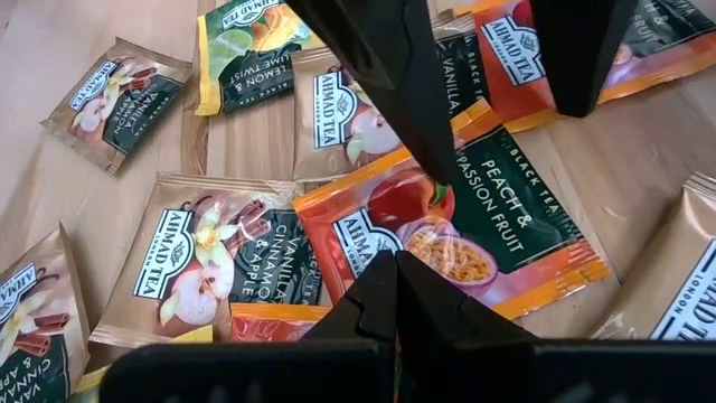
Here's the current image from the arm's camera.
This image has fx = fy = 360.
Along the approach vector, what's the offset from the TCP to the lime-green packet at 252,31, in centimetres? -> 9.9 centimetres more.
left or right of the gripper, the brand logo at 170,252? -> My answer: left.
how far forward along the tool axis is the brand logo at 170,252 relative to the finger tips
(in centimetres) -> Still 2.6 centimetres.
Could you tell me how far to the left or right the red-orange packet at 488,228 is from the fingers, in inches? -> It comes to 1.1 inches to the right.
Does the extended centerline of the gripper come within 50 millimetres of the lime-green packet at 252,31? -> no
